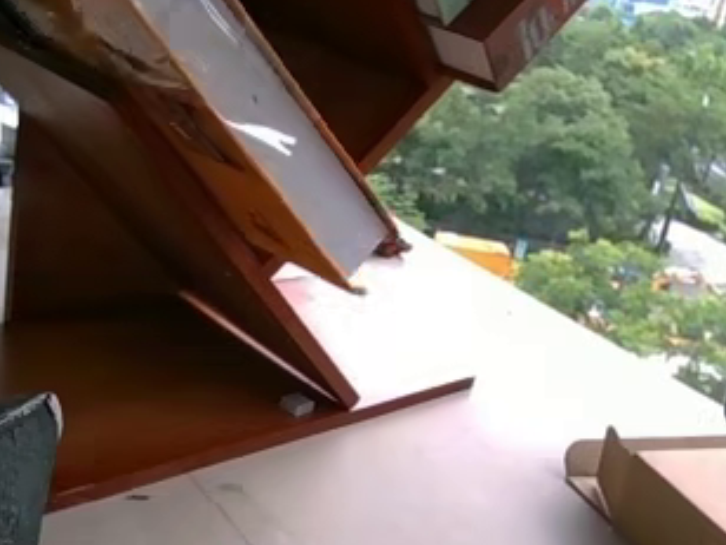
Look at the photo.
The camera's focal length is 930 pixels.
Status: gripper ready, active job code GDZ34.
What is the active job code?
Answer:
The active job code is GDZ34.
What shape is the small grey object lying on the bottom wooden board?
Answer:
A small rectangular block
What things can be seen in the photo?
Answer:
Wooden shelf, books, cardboard box, white surface, trees
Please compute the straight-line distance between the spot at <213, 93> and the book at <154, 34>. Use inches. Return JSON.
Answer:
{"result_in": 1.3}
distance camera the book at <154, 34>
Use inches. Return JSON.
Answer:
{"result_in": 11.0}
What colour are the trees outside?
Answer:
The trees outside are green.
